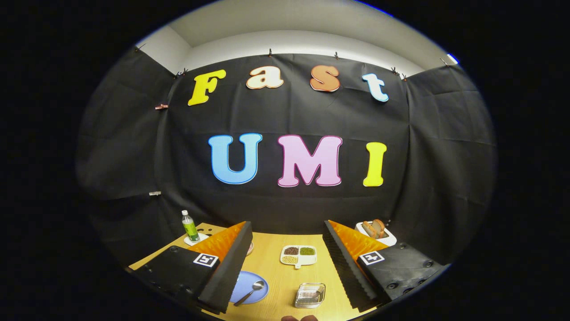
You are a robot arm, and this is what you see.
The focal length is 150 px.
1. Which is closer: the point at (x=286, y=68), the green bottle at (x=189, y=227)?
The point at (x=286, y=68) and the green bottle at (x=189, y=227) differ in depth, and the closer of them is the green bottle at (x=189, y=227).
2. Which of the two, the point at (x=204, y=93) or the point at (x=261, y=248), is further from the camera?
Comparing how far the point at (x=204, y=93) and the point at (x=261, y=248) are from the camera, the farther is the point at (x=204, y=93).
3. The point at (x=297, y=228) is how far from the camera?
In camera coordinates, the point at (x=297, y=228) has a depth of 77.9 centimeters.
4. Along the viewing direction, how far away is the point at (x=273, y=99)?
The z-distance from the camera to the point at (x=273, y=99) is 71.2 centimeters.
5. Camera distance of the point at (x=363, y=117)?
In camera coordinates, the point at (x=363, y=117) has a depth of 71.8 centimeters.
